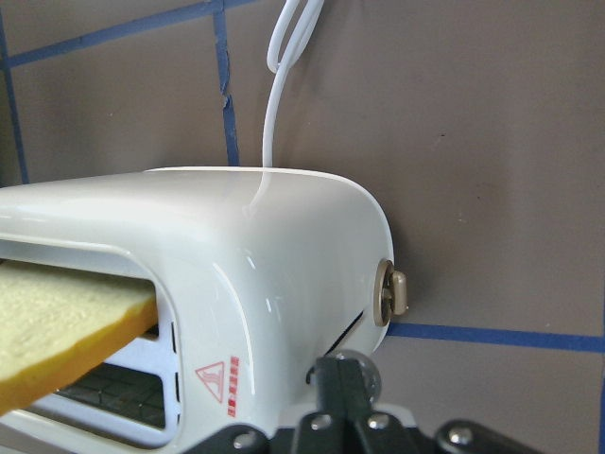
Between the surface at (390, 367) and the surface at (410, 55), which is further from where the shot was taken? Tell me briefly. the surface at (390, 367)
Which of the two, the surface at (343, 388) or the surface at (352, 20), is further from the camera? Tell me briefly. The surface at (352, 20).
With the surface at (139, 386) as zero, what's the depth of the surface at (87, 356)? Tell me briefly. -2.4 inches.
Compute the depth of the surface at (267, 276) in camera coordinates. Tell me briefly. Somewhere near 6.4 inches.
